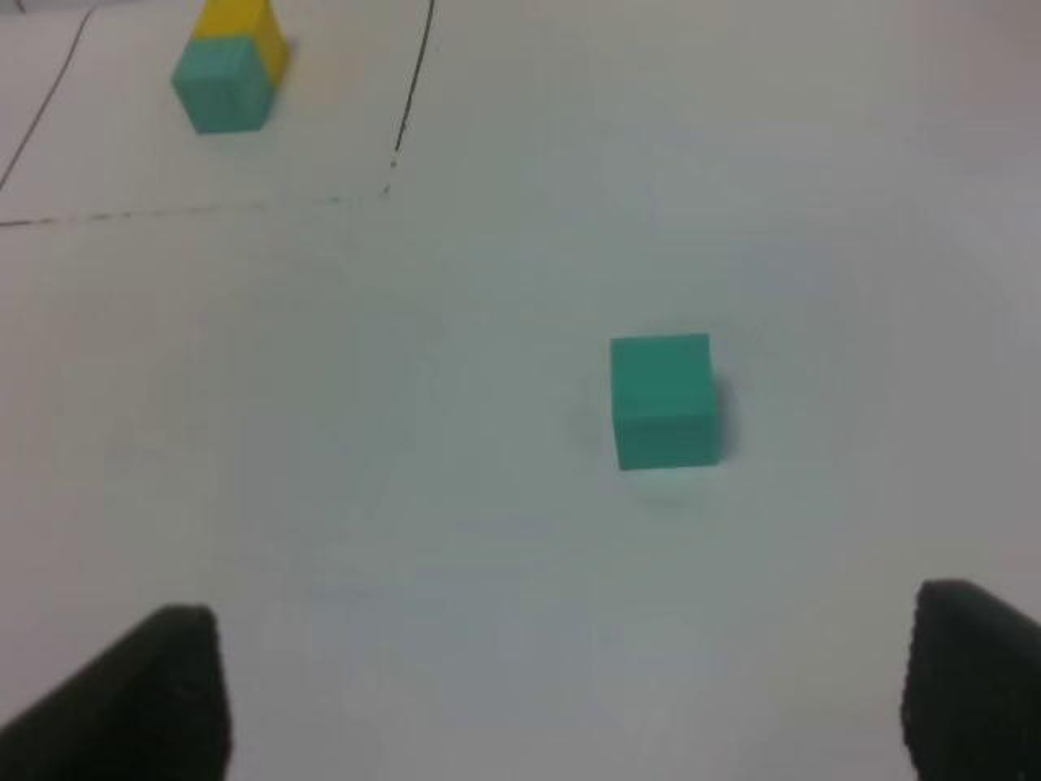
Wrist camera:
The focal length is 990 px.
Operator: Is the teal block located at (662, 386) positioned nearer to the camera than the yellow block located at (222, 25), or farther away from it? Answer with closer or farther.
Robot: Closer
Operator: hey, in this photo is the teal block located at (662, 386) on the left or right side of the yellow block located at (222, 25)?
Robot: Right
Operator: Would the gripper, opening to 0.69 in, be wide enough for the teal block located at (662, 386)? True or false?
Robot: False
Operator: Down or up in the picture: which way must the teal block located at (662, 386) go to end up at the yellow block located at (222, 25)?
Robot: Up
